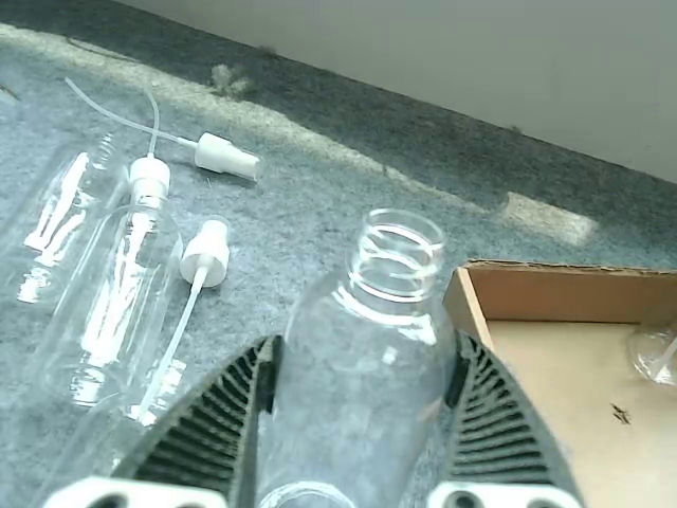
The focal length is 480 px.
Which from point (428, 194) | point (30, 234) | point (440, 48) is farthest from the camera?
point (440, 48)

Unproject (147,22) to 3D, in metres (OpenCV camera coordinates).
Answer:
(-0.198, -0.227, 0.467)

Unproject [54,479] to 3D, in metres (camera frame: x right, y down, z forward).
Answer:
(-0.110, 0.084, 0.177)

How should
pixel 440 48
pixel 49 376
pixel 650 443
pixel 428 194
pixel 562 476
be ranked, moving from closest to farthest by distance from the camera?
pixel 562 476, pixel 49 376, pixel 650 443, pixel 428 194, pixel 440 48

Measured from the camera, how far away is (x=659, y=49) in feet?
1.151

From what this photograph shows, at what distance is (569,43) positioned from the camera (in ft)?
1.218

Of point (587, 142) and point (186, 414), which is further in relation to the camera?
point (587, 142)

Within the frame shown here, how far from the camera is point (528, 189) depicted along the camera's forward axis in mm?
363

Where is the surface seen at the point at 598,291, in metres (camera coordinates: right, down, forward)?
(0.133, 0.020, 0.257)

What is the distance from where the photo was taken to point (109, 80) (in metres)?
0.381

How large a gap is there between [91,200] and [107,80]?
5.86 inches

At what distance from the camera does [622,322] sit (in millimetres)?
275

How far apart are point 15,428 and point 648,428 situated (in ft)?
0.919

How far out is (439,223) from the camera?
31.9 centimetres

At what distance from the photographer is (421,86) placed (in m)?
0.433

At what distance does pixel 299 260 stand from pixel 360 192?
0.081 m

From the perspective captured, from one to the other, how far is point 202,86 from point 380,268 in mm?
342

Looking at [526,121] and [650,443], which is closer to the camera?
[650,443]

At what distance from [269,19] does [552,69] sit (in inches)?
10.07

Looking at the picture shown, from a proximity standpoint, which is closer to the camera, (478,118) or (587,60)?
(587,60)

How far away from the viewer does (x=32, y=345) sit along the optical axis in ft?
0.699

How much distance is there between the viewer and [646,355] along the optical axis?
262 millimetres

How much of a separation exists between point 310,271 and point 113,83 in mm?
246
